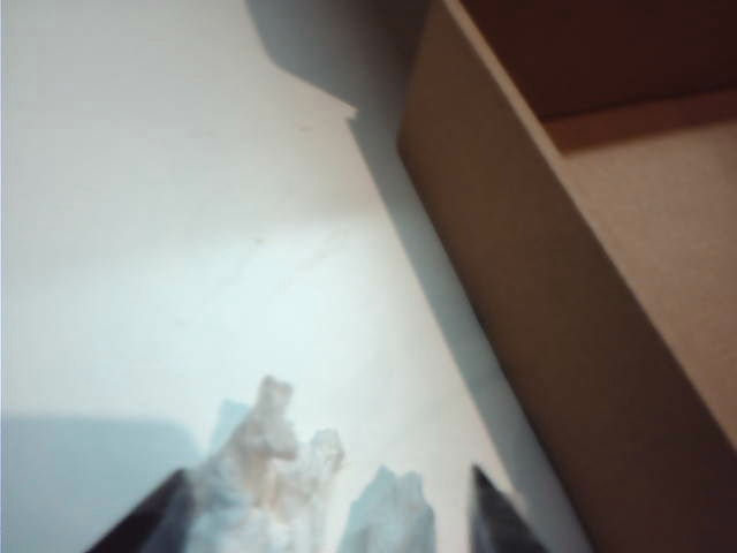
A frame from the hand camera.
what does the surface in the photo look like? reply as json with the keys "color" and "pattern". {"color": "white", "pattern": "mostly plain"}
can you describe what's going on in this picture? an open brown box sits on the right side of a pale surface, with shadows falling beside it. at the bottom there's something crumpled and see-through, like clear plastic, between two dark blurry shapes that look like gripper fingertips.
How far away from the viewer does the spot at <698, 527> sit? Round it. roughly 10 centimetres
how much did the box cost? i can't tell what the box cost from a photo.
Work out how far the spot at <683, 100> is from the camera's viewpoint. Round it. roughly 23 centimetres
